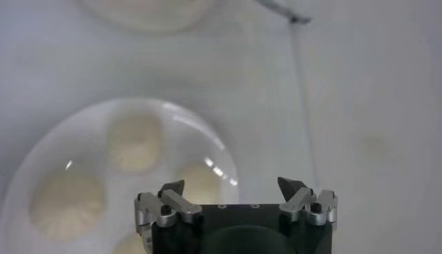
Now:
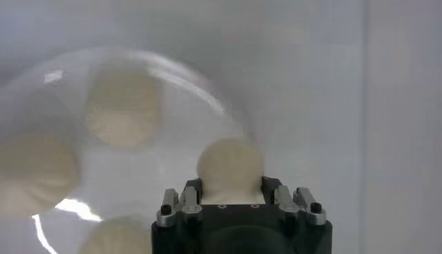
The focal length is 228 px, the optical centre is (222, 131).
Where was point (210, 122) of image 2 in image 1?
[200, 144]
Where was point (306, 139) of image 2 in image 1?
[271, 148]
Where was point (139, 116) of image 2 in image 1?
[146, 147]
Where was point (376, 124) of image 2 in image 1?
[317, 131]
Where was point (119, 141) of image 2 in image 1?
[133, 168]
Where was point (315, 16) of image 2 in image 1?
[263, 58]
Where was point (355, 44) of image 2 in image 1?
[293, 75]
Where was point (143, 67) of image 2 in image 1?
[147, 110]
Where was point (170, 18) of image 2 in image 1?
[160, 70]
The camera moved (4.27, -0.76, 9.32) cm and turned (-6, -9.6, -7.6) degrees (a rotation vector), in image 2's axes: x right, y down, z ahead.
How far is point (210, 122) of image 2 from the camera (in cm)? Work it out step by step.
Same point in image 1: (200, 144)
Lens distortion: small
Corrected for the turn = (200, 144) rotated by (6, 9.6, 7.6) degrees = (238, 120)
Disparity in x = 238 - 210 = 28 px
Pixels from centre = 238 - 222 = 16 px
Depth = (focal length * move right - pixels from centre * move ahead) / disparity = (228 * 4.27 - 16 * 9.32) / 28 = (973.56 - 149.12) / 28 = 824.44 / 28 = 29.4 cm
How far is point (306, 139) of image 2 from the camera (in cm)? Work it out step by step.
Same point in image 1: (271, 148)
Lens distortion: small
Corrected for the turn = (271, 148) rotated by (6, 9.6, 7.6) degrees = (311, 134)
Disparity in x = 311 - 306 = 5 px, too small to triangulate
Estimated depth: about 35.7 cm
